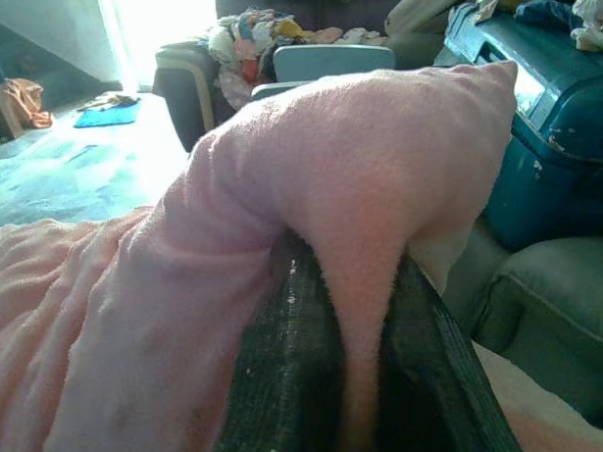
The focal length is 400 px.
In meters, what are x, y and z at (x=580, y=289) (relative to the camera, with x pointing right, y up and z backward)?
(0.341, -0.078, -0.484)

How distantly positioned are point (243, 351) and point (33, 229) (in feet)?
0.72

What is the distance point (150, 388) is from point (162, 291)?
2.3 centimetres

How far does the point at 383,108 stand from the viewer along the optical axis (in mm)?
74

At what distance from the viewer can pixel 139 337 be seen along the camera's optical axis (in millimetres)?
99

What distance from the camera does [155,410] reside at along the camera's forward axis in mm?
95

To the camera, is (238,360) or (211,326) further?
(211,326)

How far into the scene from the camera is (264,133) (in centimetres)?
8.4

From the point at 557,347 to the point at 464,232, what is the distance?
545 mm

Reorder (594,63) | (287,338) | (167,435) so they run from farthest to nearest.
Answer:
(594,63), (167,435), (287,338)

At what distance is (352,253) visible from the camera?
0.214 feet

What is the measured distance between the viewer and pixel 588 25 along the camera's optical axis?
0.64 m

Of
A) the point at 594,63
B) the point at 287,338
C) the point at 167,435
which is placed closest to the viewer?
the point at 287,338

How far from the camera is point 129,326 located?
0.10 metres

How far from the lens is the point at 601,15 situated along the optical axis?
63.0 centimetres

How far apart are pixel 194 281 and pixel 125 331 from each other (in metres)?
0.02

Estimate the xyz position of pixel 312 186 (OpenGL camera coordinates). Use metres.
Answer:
(0.002, 0.007, -0.072)

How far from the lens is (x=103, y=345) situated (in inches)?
4.07

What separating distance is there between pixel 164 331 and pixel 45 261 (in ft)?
0.41

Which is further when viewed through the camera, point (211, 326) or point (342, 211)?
point (211, 326)

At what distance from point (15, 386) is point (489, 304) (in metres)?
0.67

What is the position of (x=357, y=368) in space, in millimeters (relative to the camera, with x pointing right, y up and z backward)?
(9, -22, -62)
